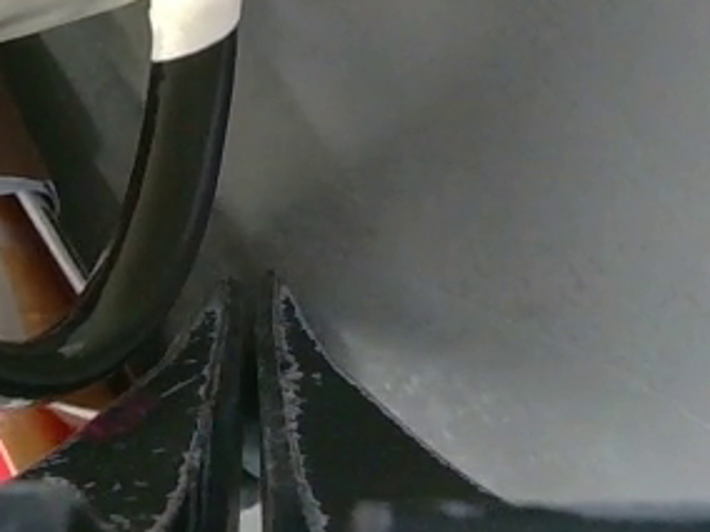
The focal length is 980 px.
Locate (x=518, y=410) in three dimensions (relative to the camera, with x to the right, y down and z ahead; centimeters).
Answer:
(2.3, 2.0, 14.6)

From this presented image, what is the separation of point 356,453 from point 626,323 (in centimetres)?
6.1

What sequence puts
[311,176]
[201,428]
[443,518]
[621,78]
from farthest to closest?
1. [311,176]
2. [621,78]
3. [201,428]
4. [443,518]

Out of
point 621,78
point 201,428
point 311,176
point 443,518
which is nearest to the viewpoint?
point 443,518

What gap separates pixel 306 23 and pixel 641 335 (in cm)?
6.2

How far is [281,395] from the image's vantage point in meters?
0.100

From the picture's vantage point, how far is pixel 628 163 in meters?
0.127

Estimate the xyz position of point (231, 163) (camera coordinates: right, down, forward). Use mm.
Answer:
(-19, -16, 148)

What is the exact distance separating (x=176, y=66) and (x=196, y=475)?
0.187 feet

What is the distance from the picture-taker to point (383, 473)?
0.270ft

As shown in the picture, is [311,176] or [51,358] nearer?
[51,358]

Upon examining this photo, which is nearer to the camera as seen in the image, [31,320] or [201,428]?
[201,428]

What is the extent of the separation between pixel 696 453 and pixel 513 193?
43 mm

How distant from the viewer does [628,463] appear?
142 mm

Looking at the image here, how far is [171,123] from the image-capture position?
115 millimetres

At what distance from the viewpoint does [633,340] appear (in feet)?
0.445

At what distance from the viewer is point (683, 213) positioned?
127mm

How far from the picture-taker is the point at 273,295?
0.134m

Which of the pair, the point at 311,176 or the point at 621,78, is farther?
the point at 311,176

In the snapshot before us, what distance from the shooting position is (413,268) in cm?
14.4

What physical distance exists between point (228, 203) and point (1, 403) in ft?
0.222

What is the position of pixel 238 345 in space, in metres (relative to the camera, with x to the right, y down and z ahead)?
(-0.014, 0.009, 0.119)
